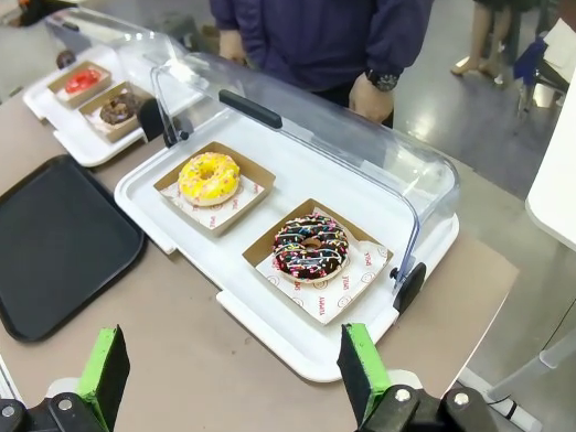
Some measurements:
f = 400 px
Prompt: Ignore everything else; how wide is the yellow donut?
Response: 9.5cm.

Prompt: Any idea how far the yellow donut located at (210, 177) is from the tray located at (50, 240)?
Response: 28.8cm.

